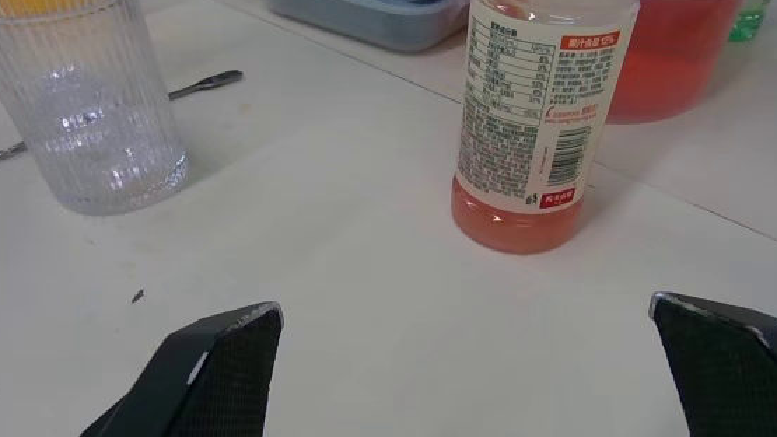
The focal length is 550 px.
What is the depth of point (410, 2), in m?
0.380
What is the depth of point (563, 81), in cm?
19.7
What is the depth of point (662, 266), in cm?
25.2
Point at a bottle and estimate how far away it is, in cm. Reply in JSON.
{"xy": [553, 10], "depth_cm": 18.6}
